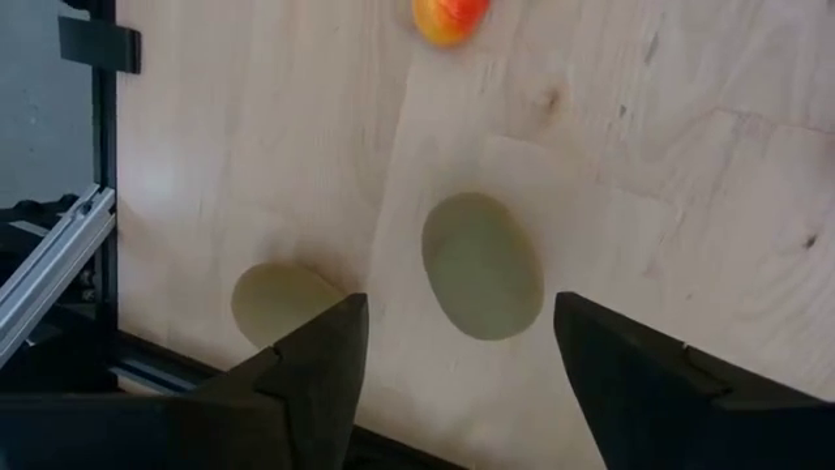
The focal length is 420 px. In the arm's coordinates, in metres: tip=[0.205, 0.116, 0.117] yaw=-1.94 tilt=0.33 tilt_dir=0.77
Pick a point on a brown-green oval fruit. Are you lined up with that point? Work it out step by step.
Brown-green oval fruit: pixel (483, 266)
Spot straight below the gripper: (503, 233)
Gap right in the picture ≈ -0.008 m
Gap up in the picture ≈ -0.014 m
Picture right, in the arm's axes = (cos(yaw), sin(yaw)) = (cos(-1.94), sin(-1.94)) = (-0.361, -0.933)
Picture up, in the arm's axes = (-sin(yaw), cos(yaw)) = (0.933, -0.361)
Move = gap right × picture right + gap up × picture up = -0.008 × (-0.361, -0.933) + (-0.014) × (0.933, -0.361) = (-0.010, 0.013) m
Goal = tip + move = (0.205, 0.116) + (-0.010, 0.013) = (0.195, 0.129) m
Length of the move = √((-0.010)² + 0.013²) = 0.016 m
Lined up (within 0.02 m)? 0.016 < 0.02, so yes
